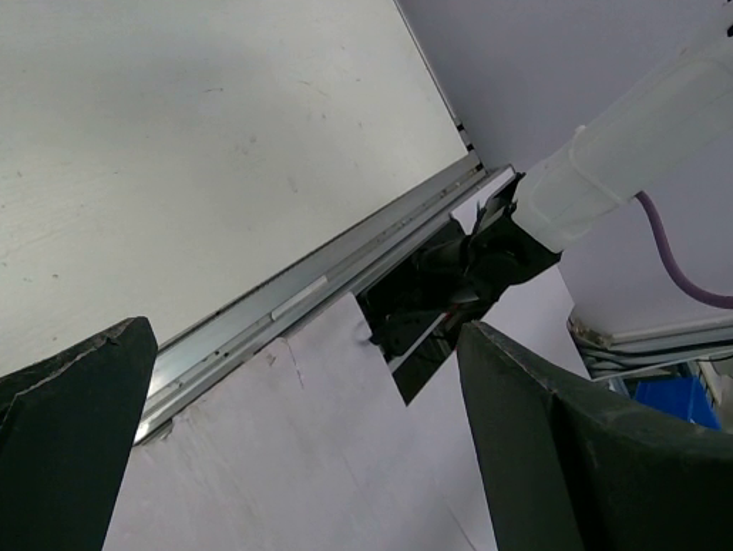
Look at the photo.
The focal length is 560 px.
the surface at (93, 389) distance to camera (centimetres): 10.9
measured depth of the surface at (127, 489) (centimetres): 32.0
depth margin the surface at (359, 399) over the surface at (584, 422) (centimetres): 39.3
camera depth of the surface at (379, 37) (centimetres): 64.0
nearest pick (the surface at (144, 453), the surface at (572, 229)): surface at (144, 453)
